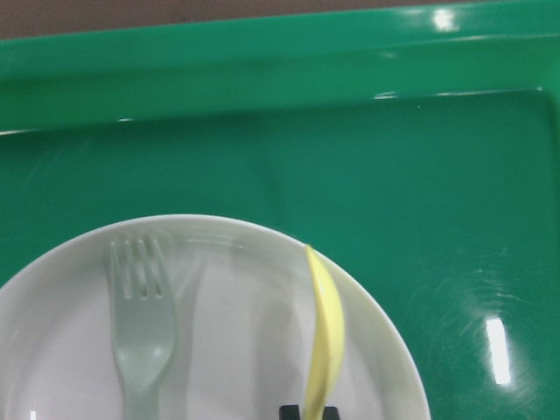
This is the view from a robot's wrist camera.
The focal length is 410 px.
Q: Report the point-to-point distance between the surface at (56, 285) and the surface at (431, 153).
a) 34.7 cm b) 73.5 cm c) 16.3 cm
A: c
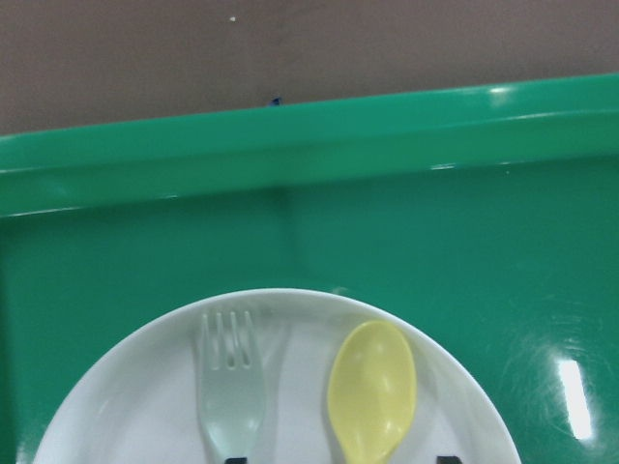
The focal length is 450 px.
Q: Report the point-to-point distance between the surface at (359, 267) and the surface at (439, 124).
a) 10.8 cm b) 6.6 cm
A: b
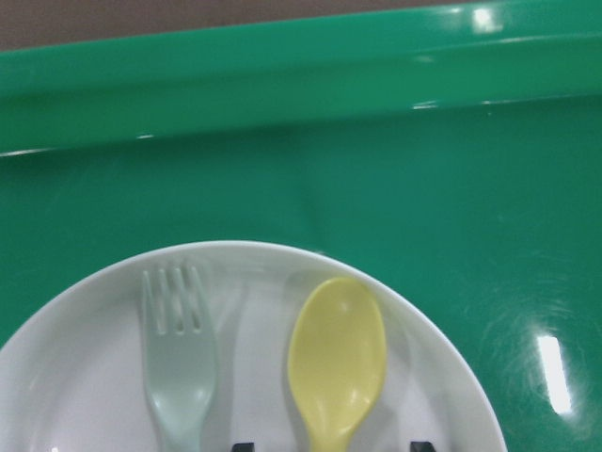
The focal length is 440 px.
Q: Report the point-to-point distance between the surface at (244, 30) and the surface at (39, 361).
a) 6.2 cm b) 2.9 cm c) 13.2 cm
A: c
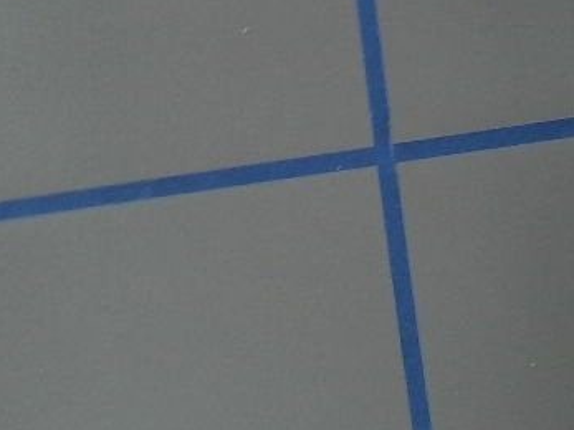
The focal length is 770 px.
Q: Report the point-to-point distance between the surface at (285, 219) and the surface at (528, 83).
a) 25.8 cm b) 14.4 cm
A: b
